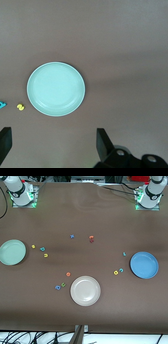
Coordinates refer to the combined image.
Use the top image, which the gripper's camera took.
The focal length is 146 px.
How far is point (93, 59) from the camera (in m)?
0.49
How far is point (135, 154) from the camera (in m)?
0.61
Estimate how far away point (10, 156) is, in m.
0.61
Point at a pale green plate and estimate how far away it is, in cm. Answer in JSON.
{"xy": [56, 89], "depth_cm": 52.0}
